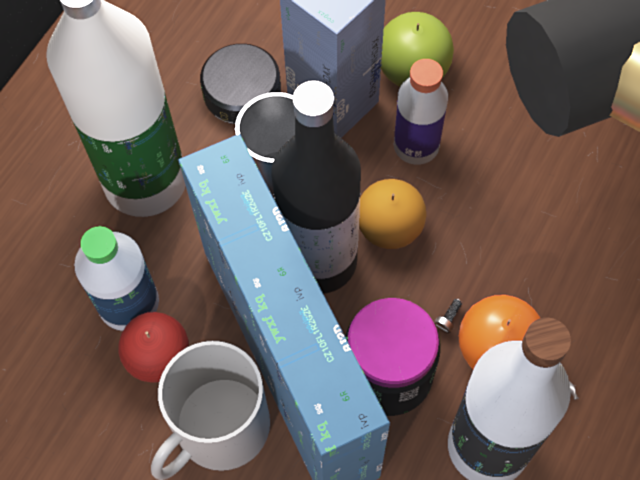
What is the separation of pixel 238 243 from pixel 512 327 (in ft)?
0.885

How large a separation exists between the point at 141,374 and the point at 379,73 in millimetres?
388

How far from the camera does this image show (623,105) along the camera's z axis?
0.722 m

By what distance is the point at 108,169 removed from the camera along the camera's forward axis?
0.988 m

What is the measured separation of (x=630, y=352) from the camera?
100.7 centimetres

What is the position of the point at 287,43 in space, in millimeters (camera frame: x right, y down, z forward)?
(-32, -192, 1020)

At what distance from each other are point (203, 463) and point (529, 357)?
370mm

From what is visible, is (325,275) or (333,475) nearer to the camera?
(333,475)

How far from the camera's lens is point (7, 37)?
49.09 inches

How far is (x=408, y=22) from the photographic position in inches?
42.58

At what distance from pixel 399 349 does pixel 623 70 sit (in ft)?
1.043

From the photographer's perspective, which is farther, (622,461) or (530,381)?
(622,461)

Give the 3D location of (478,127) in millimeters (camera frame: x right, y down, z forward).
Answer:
(169, -120, 1113)

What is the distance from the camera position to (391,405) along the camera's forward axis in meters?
0.946

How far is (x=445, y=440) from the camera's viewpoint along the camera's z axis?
974mm

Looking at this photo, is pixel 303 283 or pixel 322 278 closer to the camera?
pixel 303 283

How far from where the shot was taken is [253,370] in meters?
0.905
